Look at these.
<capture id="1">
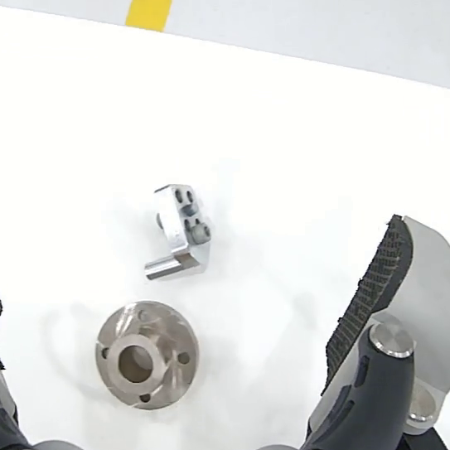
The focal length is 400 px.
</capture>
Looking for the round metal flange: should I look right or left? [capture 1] Left
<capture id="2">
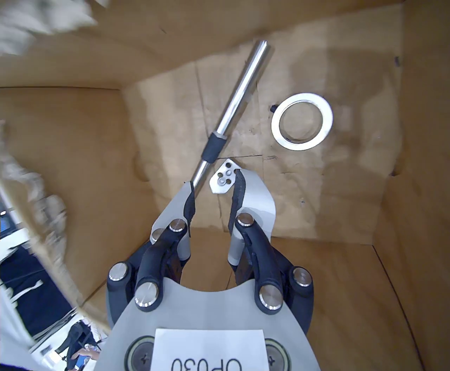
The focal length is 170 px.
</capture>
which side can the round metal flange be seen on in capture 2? Right
